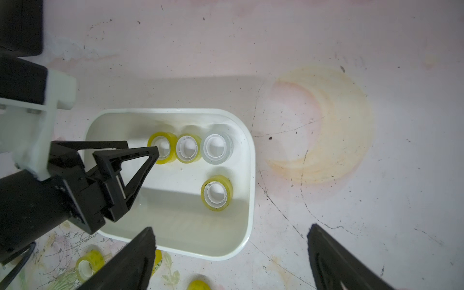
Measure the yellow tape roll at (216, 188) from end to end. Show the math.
True span ≈ 4.5 cm
Edge pixels: (209, 178), (225, 207)
Span in the image = √((225 - 209)² + (207 - 178)²) = 33 px
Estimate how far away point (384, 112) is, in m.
0.203
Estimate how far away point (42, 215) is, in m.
0.138
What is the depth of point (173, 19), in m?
0.268
